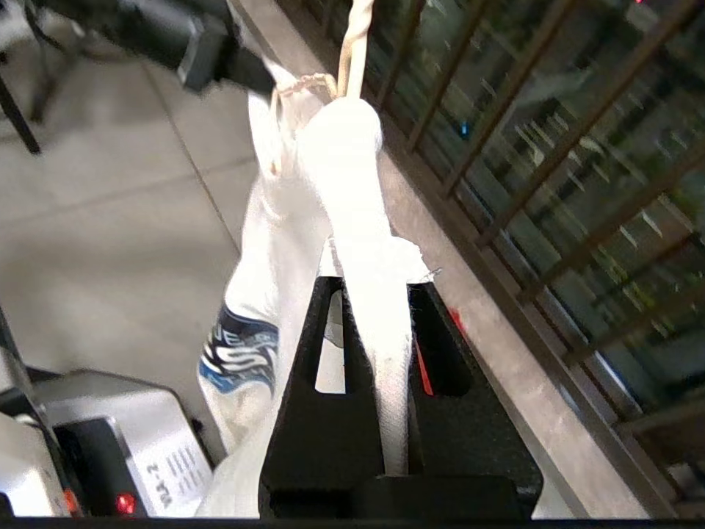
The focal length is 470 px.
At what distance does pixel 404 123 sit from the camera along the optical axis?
1040mm

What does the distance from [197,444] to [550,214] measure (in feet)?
2.189

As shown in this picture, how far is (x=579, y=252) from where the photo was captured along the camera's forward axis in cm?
76.7

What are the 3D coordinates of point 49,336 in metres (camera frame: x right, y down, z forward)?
(-0.634, 0.150, 0.961)

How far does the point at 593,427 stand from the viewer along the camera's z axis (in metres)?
0.805

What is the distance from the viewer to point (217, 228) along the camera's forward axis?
118.0 cm

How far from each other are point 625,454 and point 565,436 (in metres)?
0.086

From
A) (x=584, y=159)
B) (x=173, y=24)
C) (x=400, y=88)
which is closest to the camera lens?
(x=173, y=24)

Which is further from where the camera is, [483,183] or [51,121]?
[51,121]

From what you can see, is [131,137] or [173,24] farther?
[131,137]

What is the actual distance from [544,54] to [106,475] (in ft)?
2.884

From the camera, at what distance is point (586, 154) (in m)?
0.714

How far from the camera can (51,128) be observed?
1.269 meters

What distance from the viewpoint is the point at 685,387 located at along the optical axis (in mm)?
713

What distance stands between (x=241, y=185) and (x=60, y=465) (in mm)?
890

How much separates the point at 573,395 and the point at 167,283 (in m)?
0.855

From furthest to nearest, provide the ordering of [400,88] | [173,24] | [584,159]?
[400,88]
[584,159]
[173,24]

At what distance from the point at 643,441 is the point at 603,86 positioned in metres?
0.531

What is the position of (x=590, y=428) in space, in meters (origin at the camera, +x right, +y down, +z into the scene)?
(0.395, 0.274, 0.809)

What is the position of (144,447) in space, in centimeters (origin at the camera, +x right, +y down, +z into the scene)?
(-30.5, 26.7, 67.9)

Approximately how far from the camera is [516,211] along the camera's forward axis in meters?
0.848

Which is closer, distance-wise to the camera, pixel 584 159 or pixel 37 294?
pixel 584 159

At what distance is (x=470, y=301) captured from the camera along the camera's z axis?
2.992ft
